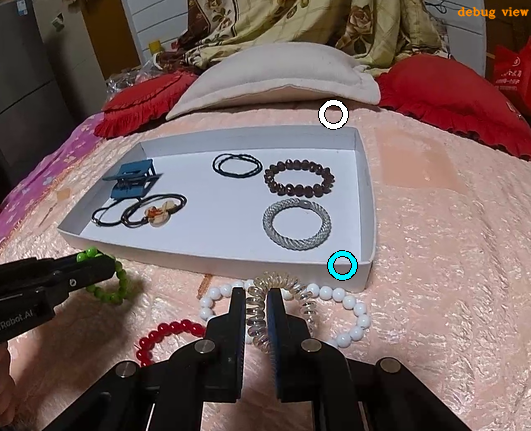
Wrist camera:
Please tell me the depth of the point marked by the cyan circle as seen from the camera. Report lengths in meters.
0.150
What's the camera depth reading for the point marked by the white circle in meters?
0.404
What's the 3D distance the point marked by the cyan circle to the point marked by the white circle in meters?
0.333
